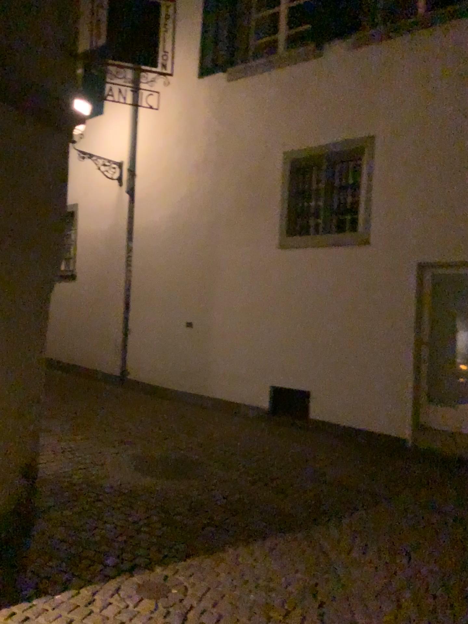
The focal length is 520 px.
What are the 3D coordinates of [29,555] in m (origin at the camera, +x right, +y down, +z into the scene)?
(-1.25, 1.53, 3.15)

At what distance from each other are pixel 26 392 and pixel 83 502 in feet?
3.72

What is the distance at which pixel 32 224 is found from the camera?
3.42 meters

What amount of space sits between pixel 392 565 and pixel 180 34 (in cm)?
430

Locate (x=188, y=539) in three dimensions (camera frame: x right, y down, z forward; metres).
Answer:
(-0.31, 1.62, 3.58)

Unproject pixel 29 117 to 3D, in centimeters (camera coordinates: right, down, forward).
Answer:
(-132, -121, 333)

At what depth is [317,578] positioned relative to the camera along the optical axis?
10.5ft

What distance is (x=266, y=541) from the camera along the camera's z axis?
364cm

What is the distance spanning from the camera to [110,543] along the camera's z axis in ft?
11.2

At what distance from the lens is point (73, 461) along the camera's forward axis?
16.0ft

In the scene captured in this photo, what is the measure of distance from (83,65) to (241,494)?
12.1 ft

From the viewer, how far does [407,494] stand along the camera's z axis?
183 inches

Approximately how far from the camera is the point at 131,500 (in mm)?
4152

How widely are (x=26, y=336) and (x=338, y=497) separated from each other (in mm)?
2969

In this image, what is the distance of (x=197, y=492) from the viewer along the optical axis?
4.44m

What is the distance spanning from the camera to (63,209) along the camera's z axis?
3.71m
